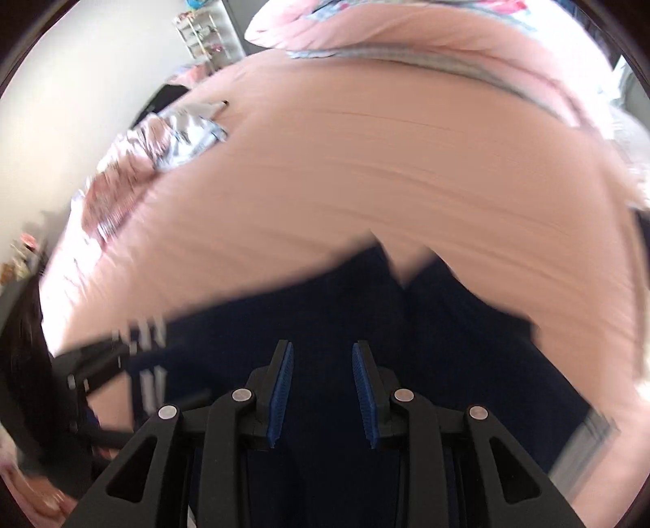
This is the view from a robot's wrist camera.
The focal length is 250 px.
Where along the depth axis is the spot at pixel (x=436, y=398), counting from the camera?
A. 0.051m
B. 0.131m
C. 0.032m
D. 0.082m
B.
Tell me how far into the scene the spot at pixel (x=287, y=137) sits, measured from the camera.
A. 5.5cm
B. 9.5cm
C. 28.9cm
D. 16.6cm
C.
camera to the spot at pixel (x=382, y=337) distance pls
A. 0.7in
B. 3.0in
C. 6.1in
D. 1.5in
C.
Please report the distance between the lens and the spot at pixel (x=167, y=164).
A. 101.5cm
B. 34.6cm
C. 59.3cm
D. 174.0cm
B.
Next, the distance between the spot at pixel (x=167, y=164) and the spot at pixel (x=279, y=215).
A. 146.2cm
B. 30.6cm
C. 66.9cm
B.
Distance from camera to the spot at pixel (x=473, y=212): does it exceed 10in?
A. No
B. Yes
A.
